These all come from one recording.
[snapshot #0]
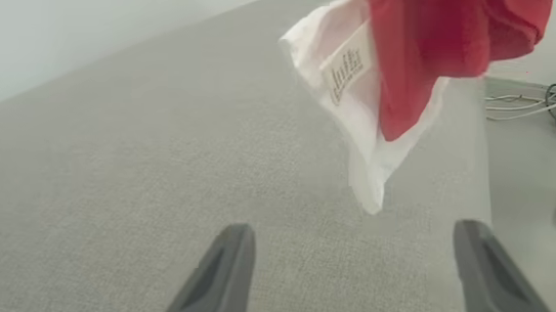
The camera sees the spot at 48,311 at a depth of 310 mm.
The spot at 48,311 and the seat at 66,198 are 93 mm apart.
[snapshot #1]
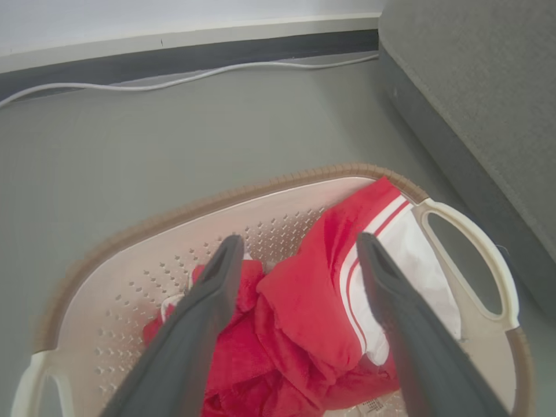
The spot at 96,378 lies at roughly 193 mm from the camera.
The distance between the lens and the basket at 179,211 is 203 mm.
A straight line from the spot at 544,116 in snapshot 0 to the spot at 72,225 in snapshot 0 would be 1384 mm long.
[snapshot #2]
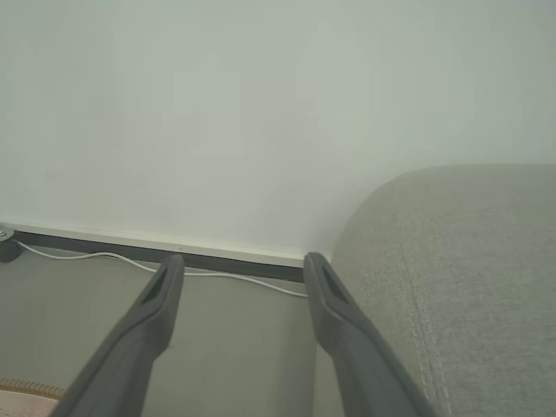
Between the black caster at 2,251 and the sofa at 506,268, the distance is 924 mm.
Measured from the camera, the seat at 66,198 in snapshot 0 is 379 mm away.
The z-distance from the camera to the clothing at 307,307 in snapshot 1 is 211 mm.
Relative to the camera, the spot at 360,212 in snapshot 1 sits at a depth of 240 mm.
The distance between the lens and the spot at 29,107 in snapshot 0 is 531 mm.
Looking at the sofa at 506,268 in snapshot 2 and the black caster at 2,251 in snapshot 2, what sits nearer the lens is the sofa.
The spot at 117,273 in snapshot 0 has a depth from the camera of 322 mm.
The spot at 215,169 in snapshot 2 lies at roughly 507 mm from the camera.
